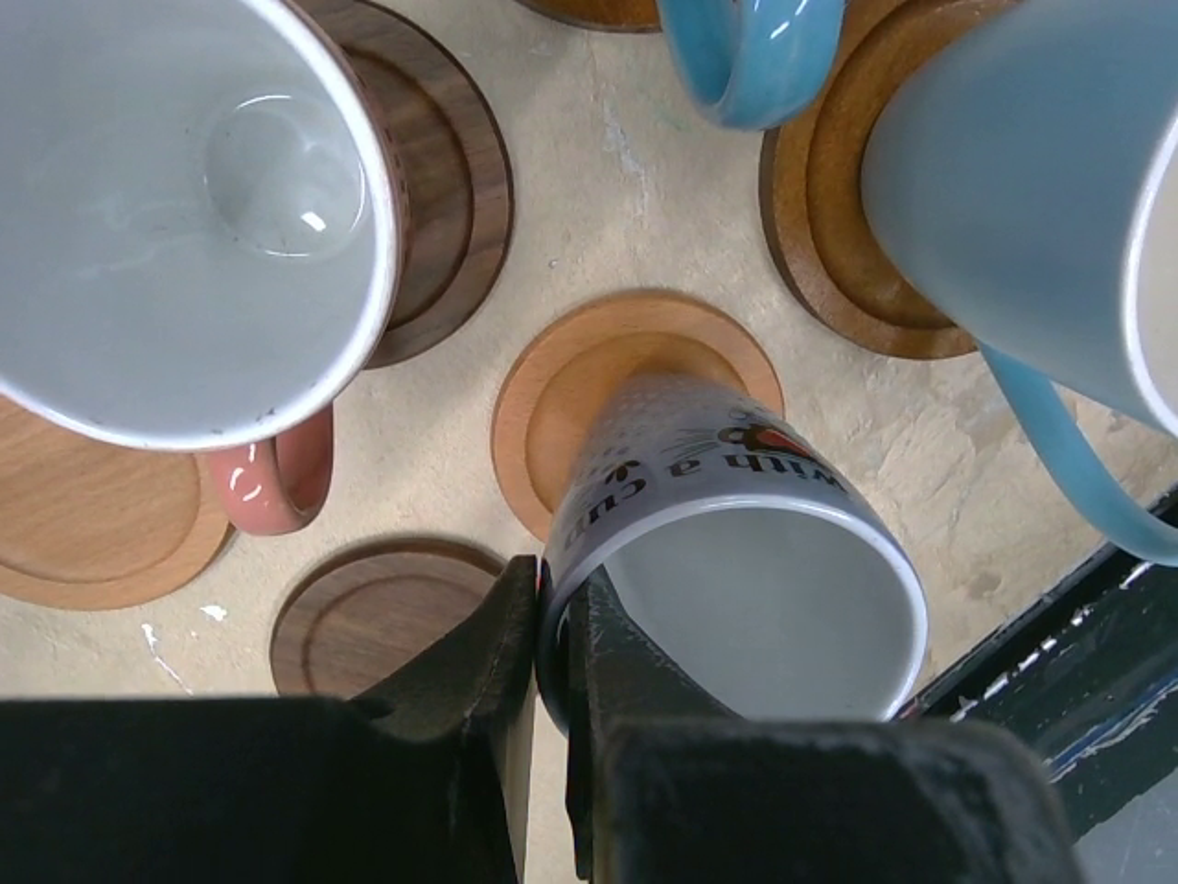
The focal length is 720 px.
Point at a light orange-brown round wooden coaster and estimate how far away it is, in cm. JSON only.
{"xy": [589, 378], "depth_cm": 20.7}
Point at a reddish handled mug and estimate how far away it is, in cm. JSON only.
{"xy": [168, 221], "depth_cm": 14.8}
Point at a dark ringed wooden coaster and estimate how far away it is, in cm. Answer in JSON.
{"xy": [451, 185], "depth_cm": 18.1}
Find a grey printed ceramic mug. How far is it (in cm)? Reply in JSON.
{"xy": [737, 555], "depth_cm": 18.1}
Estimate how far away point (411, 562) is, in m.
0.221
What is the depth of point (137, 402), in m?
0.110
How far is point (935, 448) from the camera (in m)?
0.243
